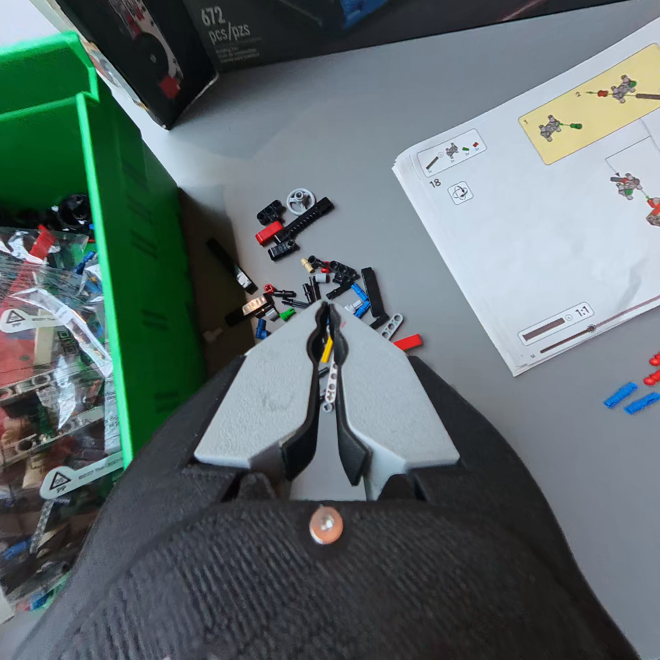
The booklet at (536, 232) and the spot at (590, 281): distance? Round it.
It comes to 2 inches.
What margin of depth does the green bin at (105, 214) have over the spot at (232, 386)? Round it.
2 inches behind.
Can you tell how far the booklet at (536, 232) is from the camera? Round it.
That's 9 inches.
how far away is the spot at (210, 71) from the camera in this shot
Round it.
Around 10 inches.
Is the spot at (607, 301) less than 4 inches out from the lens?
No
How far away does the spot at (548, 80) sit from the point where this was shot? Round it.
Depth: 9 inches.
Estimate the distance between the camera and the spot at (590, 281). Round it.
That's 8 inches.
